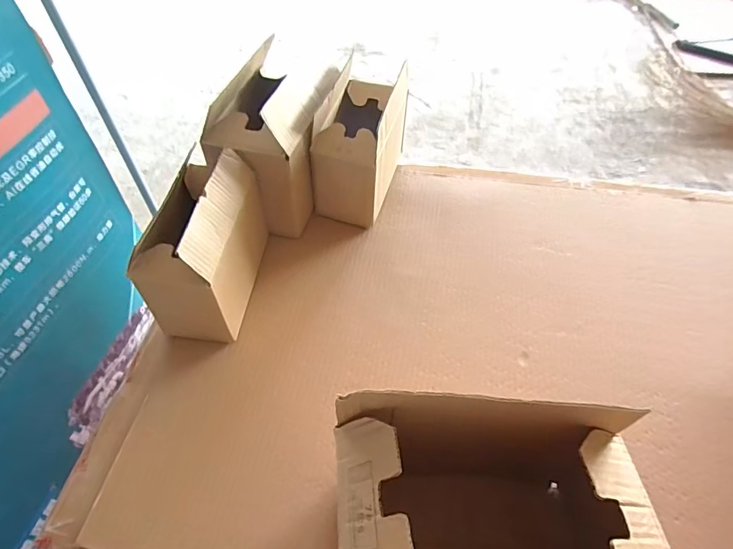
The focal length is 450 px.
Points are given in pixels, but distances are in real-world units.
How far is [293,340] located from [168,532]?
25.3 centimetres

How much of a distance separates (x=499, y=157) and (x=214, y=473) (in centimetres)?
190.8

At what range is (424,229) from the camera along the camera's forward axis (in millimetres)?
733

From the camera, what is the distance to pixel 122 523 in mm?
463

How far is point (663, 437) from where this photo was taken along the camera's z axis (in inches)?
21.10

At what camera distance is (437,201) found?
2.530 feet

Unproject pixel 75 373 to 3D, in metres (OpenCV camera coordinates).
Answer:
(-0.560, 0.190, 0.843)

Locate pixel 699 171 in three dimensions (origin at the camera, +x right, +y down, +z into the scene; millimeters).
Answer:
(1492, -463, 2121)

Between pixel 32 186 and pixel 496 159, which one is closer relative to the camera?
pixel 32 186

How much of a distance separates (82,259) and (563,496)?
32.77 inches

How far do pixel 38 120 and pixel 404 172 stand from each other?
1.948ft

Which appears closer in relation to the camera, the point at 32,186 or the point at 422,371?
the point at 422,371

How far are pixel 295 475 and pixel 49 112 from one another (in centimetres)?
66.5

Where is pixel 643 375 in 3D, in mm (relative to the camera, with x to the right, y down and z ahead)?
(342, 125, 581)

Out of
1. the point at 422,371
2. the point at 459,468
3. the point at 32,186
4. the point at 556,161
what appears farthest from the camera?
the point at 556,161

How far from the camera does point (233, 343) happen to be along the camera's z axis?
59.2 cm

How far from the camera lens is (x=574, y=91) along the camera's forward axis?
236.8 cm

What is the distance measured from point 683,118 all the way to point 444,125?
106.5cm

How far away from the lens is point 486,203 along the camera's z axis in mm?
768

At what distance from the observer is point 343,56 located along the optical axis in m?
2.555

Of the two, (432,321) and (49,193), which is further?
(49,193)

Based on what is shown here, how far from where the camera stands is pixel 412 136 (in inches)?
83.37

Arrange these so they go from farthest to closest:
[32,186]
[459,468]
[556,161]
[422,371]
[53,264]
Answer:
[556,161] → [53,264] → [32,186] → [422,371] → [459,468]
